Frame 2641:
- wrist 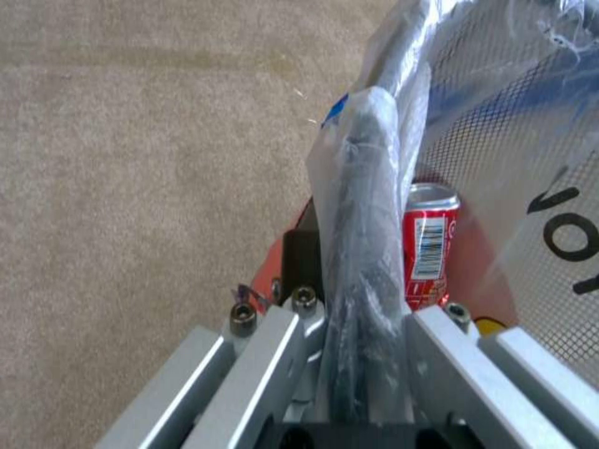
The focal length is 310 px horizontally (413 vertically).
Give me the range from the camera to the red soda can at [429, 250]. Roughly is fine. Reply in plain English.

Its depth is about 0.19 meters.

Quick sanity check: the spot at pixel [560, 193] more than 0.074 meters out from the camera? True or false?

True

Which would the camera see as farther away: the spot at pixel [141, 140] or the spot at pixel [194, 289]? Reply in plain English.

My answer is the spot at pixel [141, 140].

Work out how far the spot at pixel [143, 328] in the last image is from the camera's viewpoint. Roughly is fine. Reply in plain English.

0.38 meters, roughly.

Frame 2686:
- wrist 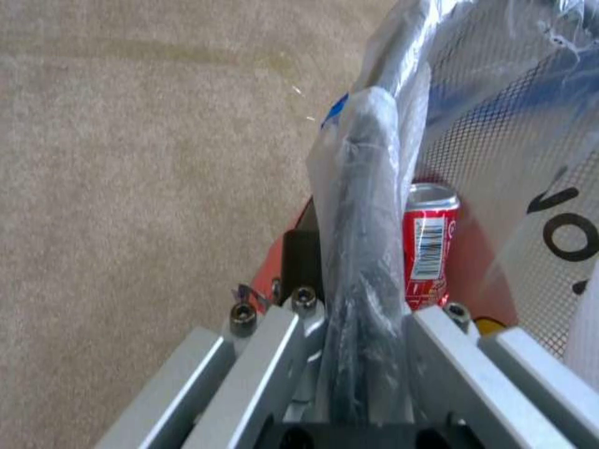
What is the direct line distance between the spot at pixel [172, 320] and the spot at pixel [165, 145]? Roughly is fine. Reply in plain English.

Just about 0.22 meters.

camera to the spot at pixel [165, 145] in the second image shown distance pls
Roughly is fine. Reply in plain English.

Depth: 0.49 meters.

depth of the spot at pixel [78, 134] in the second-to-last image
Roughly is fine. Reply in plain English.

The camera is 0.46 meters from the spot at pixel [78, 134] in the second-to-last image.

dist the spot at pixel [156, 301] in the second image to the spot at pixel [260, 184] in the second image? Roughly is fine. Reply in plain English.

It's about 0.21 meters.

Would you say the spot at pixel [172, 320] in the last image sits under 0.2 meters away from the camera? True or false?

False

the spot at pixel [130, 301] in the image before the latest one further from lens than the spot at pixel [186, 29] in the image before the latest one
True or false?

False

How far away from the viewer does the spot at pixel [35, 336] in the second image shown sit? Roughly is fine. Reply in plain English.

0.34 meters, roughly.

